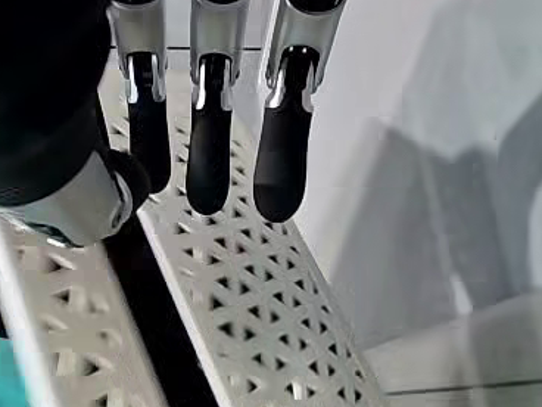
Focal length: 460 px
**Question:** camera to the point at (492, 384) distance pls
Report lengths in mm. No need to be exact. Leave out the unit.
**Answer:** 198

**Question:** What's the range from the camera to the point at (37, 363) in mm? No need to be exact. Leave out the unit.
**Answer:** 105

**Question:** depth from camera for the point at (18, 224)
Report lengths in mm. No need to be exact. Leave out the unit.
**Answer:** 101

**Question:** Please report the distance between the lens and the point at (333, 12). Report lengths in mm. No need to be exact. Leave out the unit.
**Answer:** 120

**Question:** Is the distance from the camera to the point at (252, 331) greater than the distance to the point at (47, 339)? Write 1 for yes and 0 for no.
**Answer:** 1

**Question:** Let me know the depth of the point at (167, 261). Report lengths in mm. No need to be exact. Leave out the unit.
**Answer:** 146

